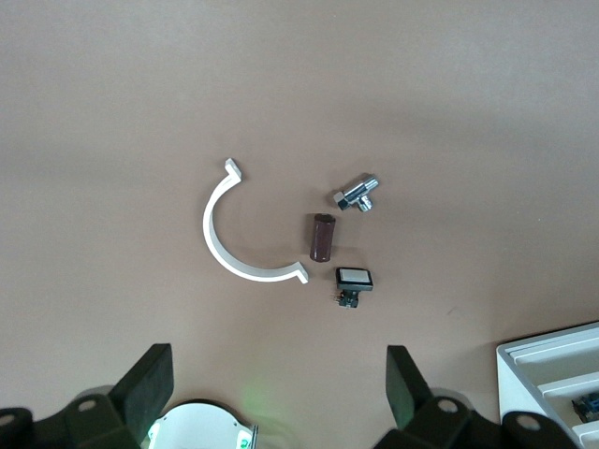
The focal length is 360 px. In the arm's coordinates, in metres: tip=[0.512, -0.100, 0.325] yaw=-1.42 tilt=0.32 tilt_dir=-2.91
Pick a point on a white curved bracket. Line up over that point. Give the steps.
White curved bracket: pixel (210, 232)
Spot straight below the gripper: (286, 175)
Error right in the picture ≈ -0.104 m
Error up in the picture ≈ -0.071 m
Picture right, in the arm's axes = (cos(yaw), sin(yaw)) = (cos(-1.42), sin(-1.42)) = (0.150, -0.989)
Picture up, in the arm's axes = (-sin(yaw), cos(yaw)) = (0.989, 0.150)
Move = error right * picture right + error up * picture up = -0.104 * (0.150, -0.989) + (-0.071) * (0.989, 0.150) = (-0.086, 0.092) m
New position = tip + move = (0.512, -0.100) + (-0.086, 0.092) = (0.426, -0.008) m
Length of the move = sqrt((-0.086)^2 + 0.092^2) = 0.126 m
Lined up to begin with (within 0.02 m)? 0.126 >= 0.02, so no
